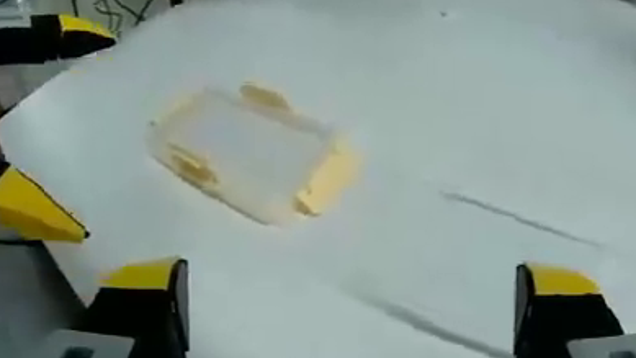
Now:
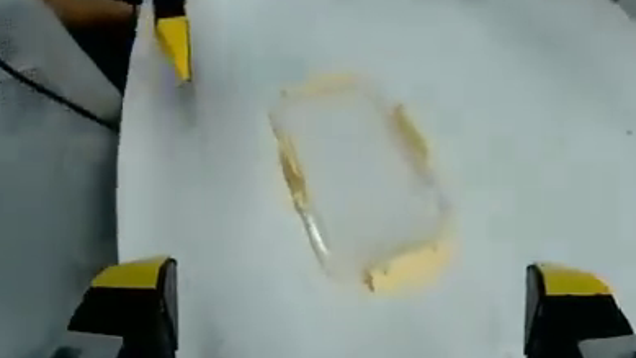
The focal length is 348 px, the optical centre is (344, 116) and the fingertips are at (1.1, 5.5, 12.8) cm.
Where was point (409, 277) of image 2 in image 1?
[332, 187]
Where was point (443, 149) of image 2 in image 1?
[302, 98]
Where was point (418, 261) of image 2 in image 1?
[331, 168]
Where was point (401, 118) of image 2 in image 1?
[253, 90]
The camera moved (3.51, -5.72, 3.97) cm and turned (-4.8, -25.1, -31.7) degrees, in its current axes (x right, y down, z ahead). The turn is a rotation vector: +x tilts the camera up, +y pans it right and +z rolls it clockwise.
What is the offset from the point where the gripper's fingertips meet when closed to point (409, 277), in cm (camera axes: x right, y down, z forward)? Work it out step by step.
Same point in image 1: (332, 187)
Lens distortion: too large to triangulate
Depth by eye ≈ 21.4 cm
Right of the camera ≈ 4.4 cm
Down from the camera ≈ 10.9 cm
From the fingertips = (right, down, depth) − fingertips = (4.4, 10.9, 21.4) − (1.1, 5.5, 12.8) = (3.3, 5.4, 8.6) cm
Between the fingers? no
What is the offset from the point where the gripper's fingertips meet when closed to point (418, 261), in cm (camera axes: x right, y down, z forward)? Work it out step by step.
Same point in image 1: (331, 168)
Lens distortion: too large to triangulate
Depth by eye ≈ 21.5 cm
Right of the camera ≈ 5.0 cm
Down from the camera ≈ 9.8 cm
From the fingertips = (right, down, depth) − fingertips = (5.0, 9.8, 21.5) − (1.1, 5.5, 12.8) = (3.9, 4.3, 8.7) cm
Between the fingers? no
